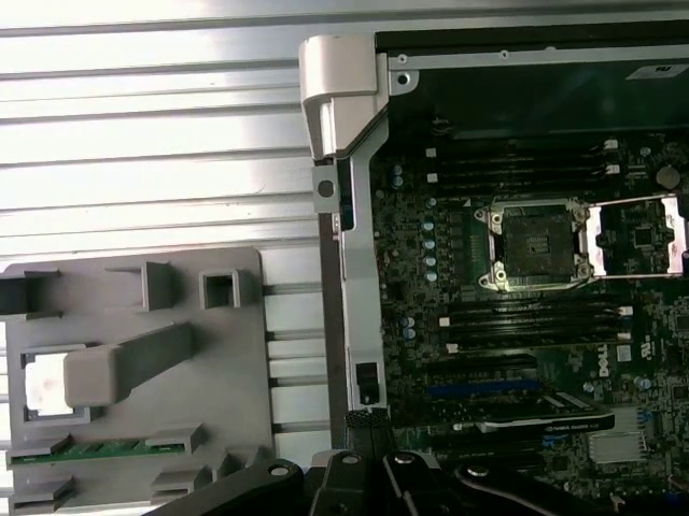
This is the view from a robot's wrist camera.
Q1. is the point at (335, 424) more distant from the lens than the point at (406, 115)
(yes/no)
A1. yes

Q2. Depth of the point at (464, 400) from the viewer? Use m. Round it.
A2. 0.32 m.

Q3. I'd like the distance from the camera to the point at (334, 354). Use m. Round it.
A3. Estimated at 0.35 m.

